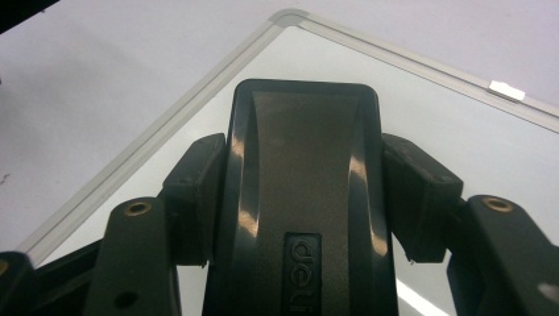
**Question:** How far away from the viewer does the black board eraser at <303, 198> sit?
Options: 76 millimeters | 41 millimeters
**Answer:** 76 millimeters

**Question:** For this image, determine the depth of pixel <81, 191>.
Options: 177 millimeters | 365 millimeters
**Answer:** 177 millimeters

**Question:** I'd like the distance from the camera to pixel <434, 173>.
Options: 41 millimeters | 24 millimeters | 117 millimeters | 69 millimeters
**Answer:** 69 millimeters

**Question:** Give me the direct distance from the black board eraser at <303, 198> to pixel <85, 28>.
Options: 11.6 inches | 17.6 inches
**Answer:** 11.6 inches

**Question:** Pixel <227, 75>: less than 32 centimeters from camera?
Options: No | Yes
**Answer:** Yes

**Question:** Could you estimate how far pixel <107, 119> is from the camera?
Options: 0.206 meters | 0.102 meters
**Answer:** 0.206 meters

